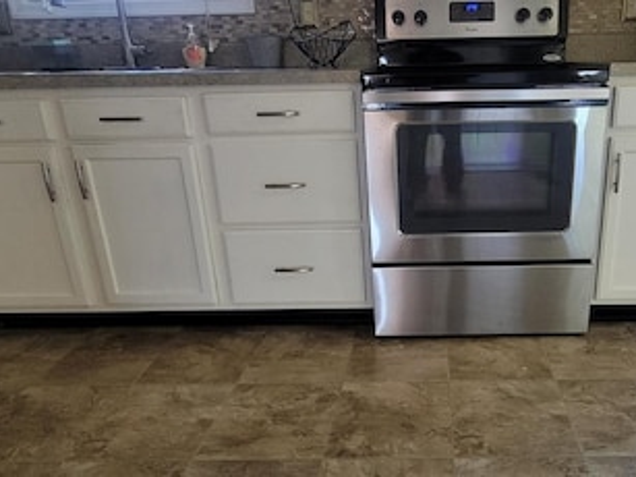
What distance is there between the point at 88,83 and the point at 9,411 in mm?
938

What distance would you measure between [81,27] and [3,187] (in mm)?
786

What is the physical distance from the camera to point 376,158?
161 centimetres

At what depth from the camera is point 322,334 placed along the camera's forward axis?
1935mm

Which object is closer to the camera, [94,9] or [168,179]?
[168,179]

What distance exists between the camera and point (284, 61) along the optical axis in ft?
7.18

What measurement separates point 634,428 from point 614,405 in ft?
0.33

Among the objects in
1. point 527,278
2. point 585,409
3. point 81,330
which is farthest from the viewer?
point 81,330

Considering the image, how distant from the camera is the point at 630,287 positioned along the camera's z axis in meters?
1.67

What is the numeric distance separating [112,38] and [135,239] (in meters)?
0.91

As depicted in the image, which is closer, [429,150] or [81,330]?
[429,150]

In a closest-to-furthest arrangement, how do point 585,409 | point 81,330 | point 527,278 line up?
point 585,409 → point 527,278 → point 81,330

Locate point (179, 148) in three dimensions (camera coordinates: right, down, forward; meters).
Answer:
(-0.40, -0.27, 1.76)

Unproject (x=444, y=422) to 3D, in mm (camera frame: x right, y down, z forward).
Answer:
(332, 475, 1381)

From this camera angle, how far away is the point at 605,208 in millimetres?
1580

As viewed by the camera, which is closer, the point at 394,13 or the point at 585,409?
the point at 585,409

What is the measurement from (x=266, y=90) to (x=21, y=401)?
3.66 feet

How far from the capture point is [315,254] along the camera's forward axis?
183 cm

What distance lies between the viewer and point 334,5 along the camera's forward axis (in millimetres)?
2118

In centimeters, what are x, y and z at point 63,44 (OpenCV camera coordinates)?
(-95, -75, 232)

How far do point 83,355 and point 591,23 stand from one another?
7.08ft

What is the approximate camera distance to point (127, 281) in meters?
1.99

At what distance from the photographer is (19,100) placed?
1785mm
